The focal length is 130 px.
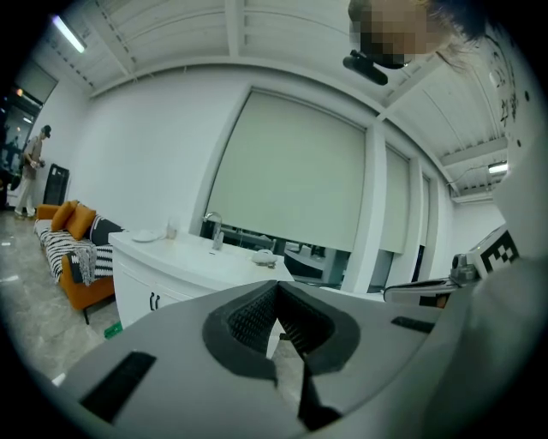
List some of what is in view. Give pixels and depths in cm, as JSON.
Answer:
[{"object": "tap", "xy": [217, 243], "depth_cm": 82.3}]

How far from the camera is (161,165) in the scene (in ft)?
2.786

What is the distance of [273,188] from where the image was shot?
1157mm

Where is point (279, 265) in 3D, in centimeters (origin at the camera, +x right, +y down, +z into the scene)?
(2.4, 33.9, 88.7)

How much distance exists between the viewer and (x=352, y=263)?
121.8cm

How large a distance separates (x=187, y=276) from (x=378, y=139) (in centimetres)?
215.1

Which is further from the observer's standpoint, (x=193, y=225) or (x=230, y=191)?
(x=230, y=191)

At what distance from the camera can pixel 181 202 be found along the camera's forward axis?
34.50 inches

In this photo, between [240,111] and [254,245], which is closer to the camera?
[240,111]

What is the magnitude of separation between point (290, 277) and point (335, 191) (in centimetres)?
97.8

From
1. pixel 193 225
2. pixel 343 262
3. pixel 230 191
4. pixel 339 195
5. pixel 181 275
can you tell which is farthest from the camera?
pixel 343 262

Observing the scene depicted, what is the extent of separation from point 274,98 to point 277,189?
112.7 cm

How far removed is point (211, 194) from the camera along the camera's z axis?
42.52 inches

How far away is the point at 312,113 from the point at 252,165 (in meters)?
0.991

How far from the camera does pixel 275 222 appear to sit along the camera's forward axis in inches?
45.39

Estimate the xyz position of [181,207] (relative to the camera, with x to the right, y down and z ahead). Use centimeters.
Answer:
(-73.6, -8.4, 87.7)

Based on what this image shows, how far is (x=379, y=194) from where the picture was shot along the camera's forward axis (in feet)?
3.811

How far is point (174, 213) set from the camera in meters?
0.865
